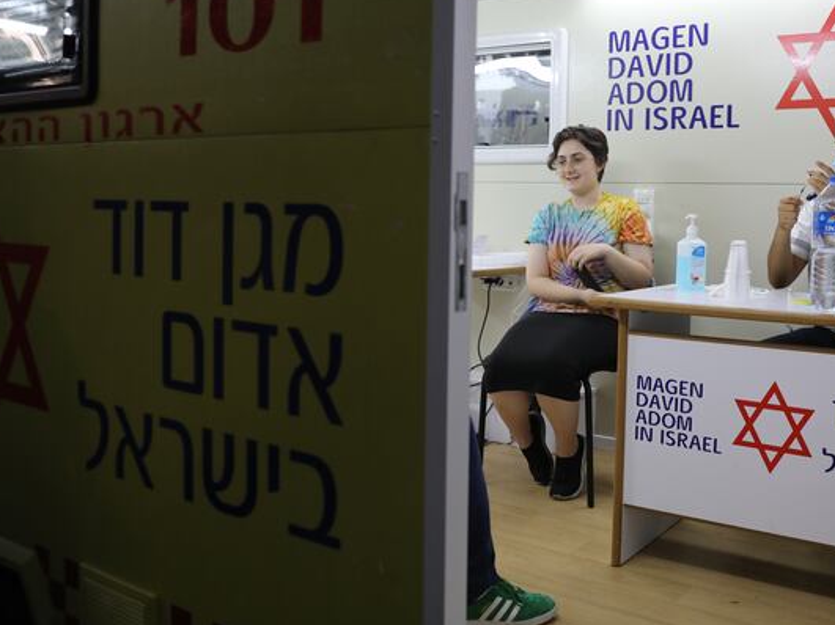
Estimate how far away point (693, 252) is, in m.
3.396
